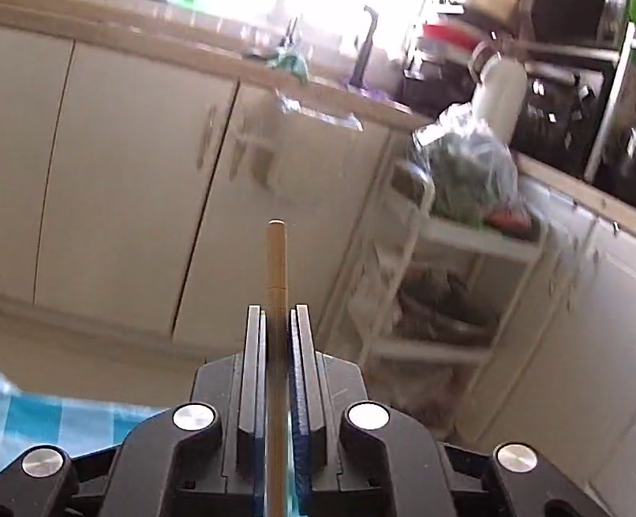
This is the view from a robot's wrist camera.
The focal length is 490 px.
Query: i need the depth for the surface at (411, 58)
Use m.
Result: about 1.53 m
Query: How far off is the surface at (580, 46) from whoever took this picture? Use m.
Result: about 1.22 m
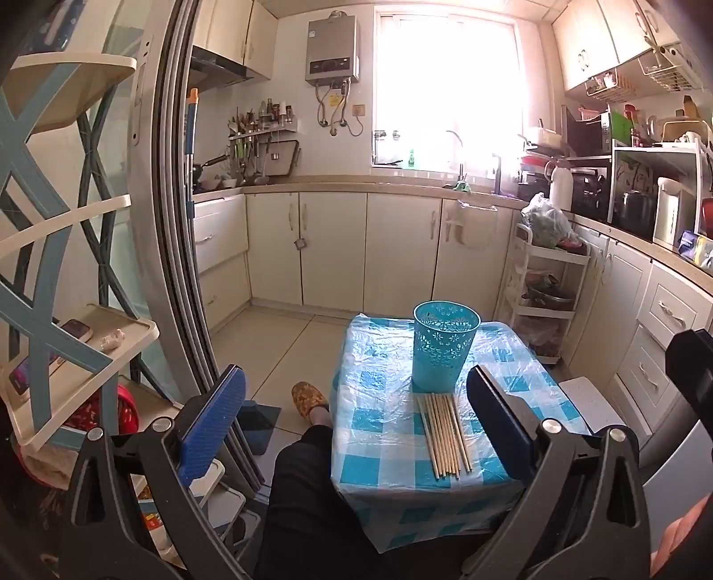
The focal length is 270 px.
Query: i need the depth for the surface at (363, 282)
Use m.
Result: about 1.51 m
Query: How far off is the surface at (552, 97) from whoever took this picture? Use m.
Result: about 1.16 m
